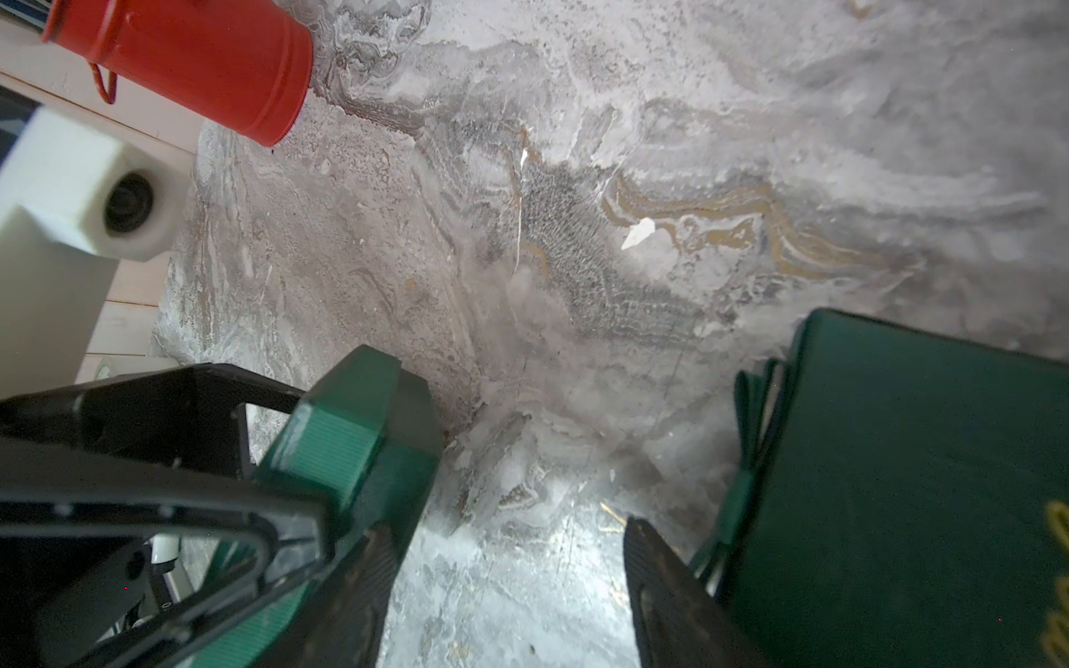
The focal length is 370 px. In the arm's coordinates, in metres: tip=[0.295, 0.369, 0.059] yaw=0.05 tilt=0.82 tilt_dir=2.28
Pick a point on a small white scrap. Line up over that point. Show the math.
Small white scrap: pixel (640, 230)
Where the gripper would land: (586, 499)
Error right in the image ≈ 0.023 m
Error up in the image ≈ 0.088 m
Image right, in the arm's axes = (cos(yaw), sin(yaw)) = (cos(0.05), sin(0.05)) = (0.999, 0.050)
Image up, in the arm's axes = (-sin(yaw), cos(yaw)) = (-0.050, 0.999)
Move = error right · image right + error up · image up = 0.023 · (0.999, 0.050) + 0.088 · (-0.050, 0.999) = (0.019, 0.089) m
Goal = tip + move = (0.295, 0.369) + (0.019, 0.089) = (0.314, 0.458) m
Length of the move = √(0.019² + 0.089²) = 0.091 m
Lined up before moving (within 0.02 m)? 0.091 ≥ 0.02, so no
